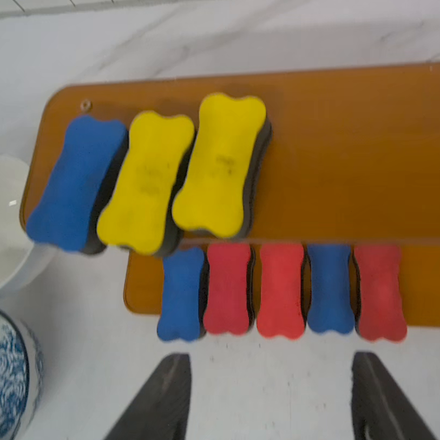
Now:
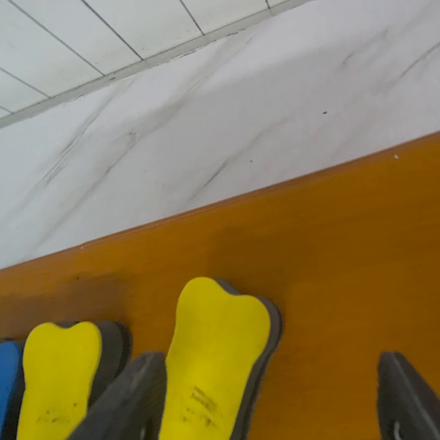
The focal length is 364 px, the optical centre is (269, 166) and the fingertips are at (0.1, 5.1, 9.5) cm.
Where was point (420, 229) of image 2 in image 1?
[437, 115]
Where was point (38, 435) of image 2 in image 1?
[135, 181]
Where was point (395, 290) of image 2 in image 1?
[408, 149]
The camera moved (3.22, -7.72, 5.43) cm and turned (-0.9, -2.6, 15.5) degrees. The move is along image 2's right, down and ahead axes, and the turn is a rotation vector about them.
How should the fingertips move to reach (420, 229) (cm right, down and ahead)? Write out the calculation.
In image 1: (437, 115)
Lens distortion: small
Corrected for the turn = (437, 115) rotated by (0.9, 2.6, -15.5) degrees = (437, 62)
Shift in y = 62 - 229 = -167 px
Pixels from centre = 62 - 166 = -104 px
Depth = (focal length · move down - pixels from centre · move ahead) / shift = (364 · (-7.72) - (-104) · 5.43) / (-167) = (-2810.08 - (-564.72)) / (-167) = -2245.36 / (-167) = 13.4 cm
Right of the camera = (x - centre x) · depth / focal length = (420 - 269) · 13.4 / 364 = 5.6 cm
Down from the camera = (y - centre y) · depth / focal length = (229 - 166) · 13.4 / 364 = 2.3 cm
Offset = (right, down, depth) - fingertips = (5.6, 2.3, 13.4) - (0.1, 5.1, 9.5) = (5.5, -2.8, 3.9) cm
Between the fingers? no
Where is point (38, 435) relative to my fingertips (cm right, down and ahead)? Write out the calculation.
In image 1: (135, 181)
Lens distortion: small
Corrected for the turn = (135, 181) rotated by (0.9, 2.6, -15.5) degrees = (161, 208)
Shift in y = 208 - 435 = -227 px
Pixels from centre = 208 - 166 = 42 px
Depth = (focal length · move down - pixels from centre · move ahead) / shift = (364 · (-7.72) - 42 · 5.43) / (-227) = (-2810.08 - 228.06) / (-227) = -3038.14 / (-227) = 13.4 cm
Right of the camera ≈ -8.5 cm
Down from the camera ≈ 9.3 cm
Offset = (right, down, depth) - fingertips = (-8.5, 9.3, 13.4) - (0.1, 5.1, 9.5) = (-8.6, 4.2, 3.9) cm
Between the fingers? no
